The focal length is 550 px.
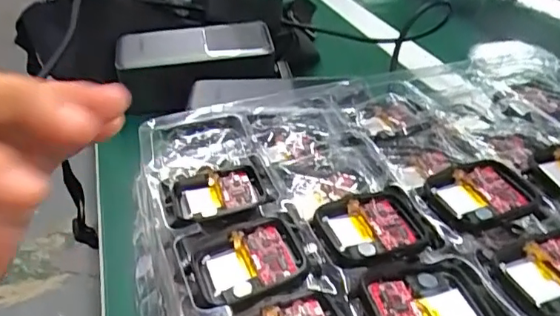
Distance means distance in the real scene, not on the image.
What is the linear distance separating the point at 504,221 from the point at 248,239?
112mm

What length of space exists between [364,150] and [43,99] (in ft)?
0.562

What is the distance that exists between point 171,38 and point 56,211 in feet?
3.311

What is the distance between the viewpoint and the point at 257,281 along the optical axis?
0.215 meters

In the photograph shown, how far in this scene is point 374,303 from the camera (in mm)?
199

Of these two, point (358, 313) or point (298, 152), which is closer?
point (358, 313)

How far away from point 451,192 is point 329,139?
0.260ft

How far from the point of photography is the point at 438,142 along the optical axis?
0.303 metres

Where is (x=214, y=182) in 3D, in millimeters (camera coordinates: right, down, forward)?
(-32, 12, 270)

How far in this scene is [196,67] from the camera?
470mm

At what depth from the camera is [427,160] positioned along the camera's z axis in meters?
0.296

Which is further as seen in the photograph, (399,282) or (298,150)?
(298,150)

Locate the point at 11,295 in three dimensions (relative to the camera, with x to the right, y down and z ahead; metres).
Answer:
(-0.593, 0.303, 1.205)

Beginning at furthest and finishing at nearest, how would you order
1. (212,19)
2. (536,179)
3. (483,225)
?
(212,19)
(536,179)
(483,225)

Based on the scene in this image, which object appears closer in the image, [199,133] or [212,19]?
[199,133]

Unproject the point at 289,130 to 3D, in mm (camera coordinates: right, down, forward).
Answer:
(5, -16, 315)

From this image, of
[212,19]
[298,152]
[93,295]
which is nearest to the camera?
[298,152]

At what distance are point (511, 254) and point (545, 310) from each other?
0.102 feet

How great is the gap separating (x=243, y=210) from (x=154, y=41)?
0.942 ft

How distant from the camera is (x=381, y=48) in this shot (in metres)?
0.551

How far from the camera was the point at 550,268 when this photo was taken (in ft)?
0.709

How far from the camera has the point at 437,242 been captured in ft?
0.764

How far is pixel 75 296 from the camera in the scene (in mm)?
1174
